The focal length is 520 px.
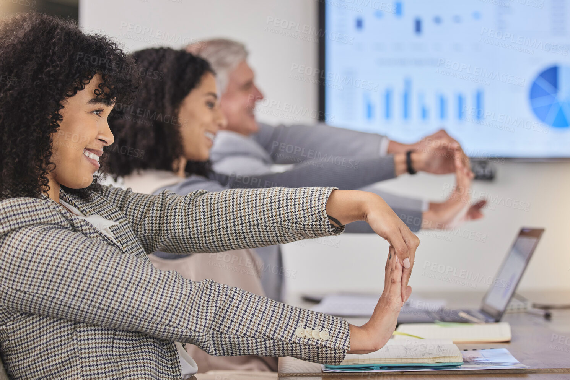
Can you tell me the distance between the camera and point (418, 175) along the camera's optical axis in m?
2.17

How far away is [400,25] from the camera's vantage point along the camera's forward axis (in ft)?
7.02

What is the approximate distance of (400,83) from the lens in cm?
214

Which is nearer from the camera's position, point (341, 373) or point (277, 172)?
point (341, 373)

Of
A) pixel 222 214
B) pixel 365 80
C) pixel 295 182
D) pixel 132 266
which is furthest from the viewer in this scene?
pixel 365 80

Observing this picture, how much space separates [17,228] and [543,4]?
215cm

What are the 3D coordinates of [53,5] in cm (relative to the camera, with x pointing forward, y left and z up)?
(269, 121, 97)

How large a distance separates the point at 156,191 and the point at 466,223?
4.22 ft

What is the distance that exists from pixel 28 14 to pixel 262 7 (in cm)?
139

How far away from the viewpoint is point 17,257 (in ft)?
2.37

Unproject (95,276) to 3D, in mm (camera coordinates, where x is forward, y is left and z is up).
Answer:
(727, 269, -123)

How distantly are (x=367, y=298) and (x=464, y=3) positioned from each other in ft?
4.16

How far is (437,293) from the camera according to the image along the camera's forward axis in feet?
6.87

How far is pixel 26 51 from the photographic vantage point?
0.83 m

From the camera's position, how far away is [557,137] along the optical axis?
84.1 inches

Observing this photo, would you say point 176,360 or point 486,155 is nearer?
point 176,360

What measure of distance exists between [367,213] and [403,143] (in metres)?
1.18

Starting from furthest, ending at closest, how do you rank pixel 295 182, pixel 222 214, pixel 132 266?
pixel 295 182
pixel 222 214
pixel 132 266

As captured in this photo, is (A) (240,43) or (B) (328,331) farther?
(A) (240,43)

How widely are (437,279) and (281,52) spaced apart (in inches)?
45.5

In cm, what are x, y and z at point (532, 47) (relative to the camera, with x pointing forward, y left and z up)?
(213, -100, 58)

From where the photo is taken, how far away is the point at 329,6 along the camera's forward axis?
2.13 m

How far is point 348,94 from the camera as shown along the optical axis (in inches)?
84.3
